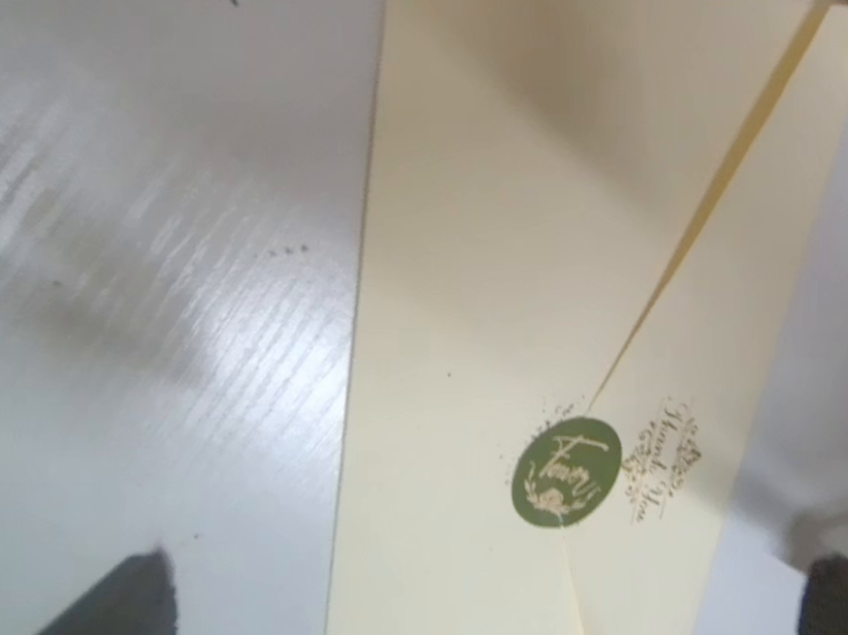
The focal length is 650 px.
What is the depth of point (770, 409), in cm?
17.9
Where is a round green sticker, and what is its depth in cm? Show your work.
Pixel: (566, 470)
Edge pixels: (525, 520), (606, 423)
Size in the image = √((606 - 525)² + (520 - 423)²) = 126 px
True size ≈ 3.1 cm
Depth = focal length · true size / size in the image = 650 · 3.1 / 126 = 16.0 cm
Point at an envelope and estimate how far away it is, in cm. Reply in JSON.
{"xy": [611, 98], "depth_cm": 13.5}
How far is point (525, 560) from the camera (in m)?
0.168
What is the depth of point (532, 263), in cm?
14.2
